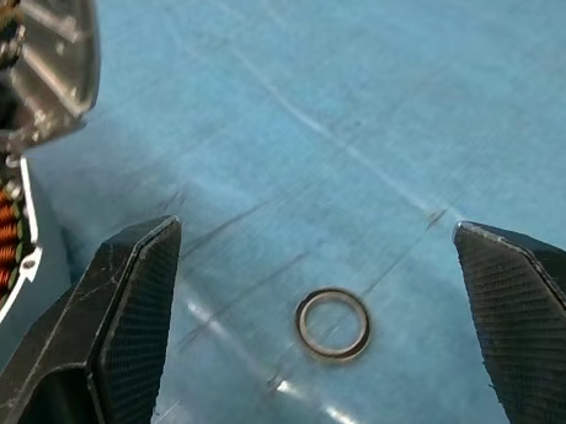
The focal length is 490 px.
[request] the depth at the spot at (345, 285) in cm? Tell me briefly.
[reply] I'd say 13.8 cm.
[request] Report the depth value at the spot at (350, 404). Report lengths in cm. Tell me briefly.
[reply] About 11.9 cm from the camera.
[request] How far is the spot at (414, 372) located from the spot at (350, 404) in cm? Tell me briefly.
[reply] It comes to 1.8 cm.
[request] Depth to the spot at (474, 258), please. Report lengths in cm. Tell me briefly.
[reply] The camera is 10.1 cm from the spot at (474, 258).
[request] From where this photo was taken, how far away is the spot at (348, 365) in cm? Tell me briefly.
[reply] Its depth is about 12.4 cm.
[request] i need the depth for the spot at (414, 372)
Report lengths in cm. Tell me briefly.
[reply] The depth is 12.3 cm.
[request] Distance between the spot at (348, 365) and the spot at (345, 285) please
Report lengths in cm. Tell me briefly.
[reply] Looks like 2.2 cm.
